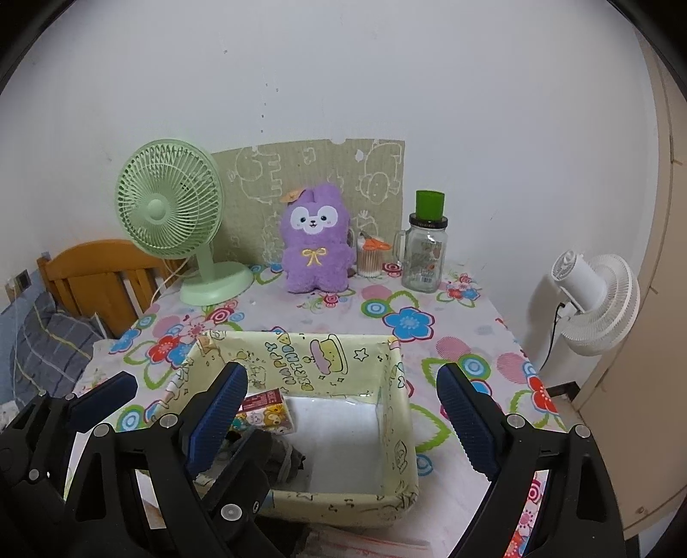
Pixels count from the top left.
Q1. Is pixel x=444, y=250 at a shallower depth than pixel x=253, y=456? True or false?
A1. False

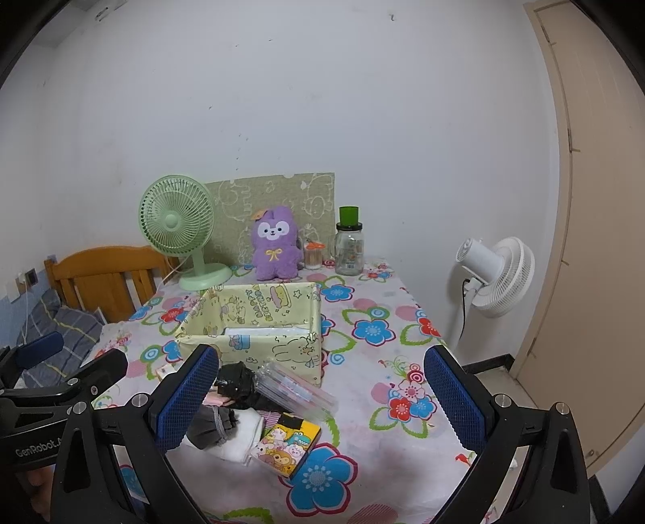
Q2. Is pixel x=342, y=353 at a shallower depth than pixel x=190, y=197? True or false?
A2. True

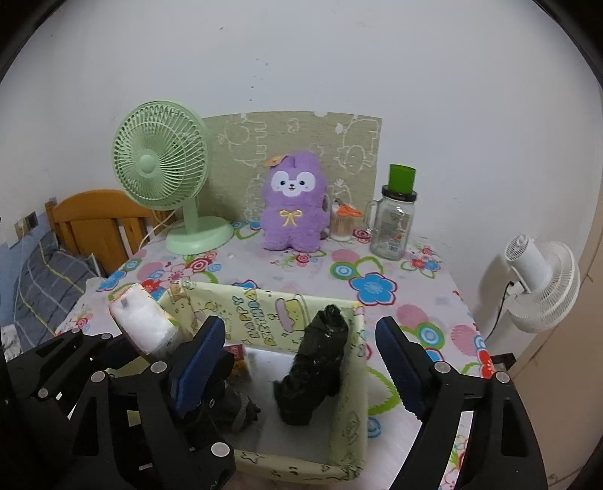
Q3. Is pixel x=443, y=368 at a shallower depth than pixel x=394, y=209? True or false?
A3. True

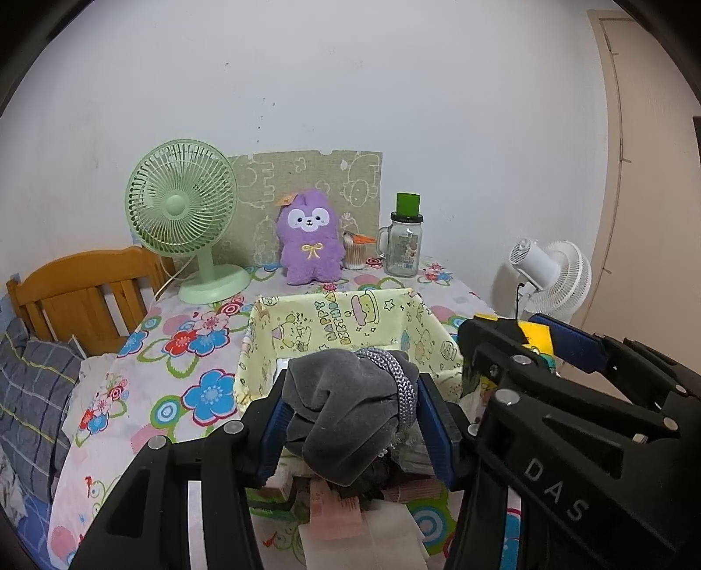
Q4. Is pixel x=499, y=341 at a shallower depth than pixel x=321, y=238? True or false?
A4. True

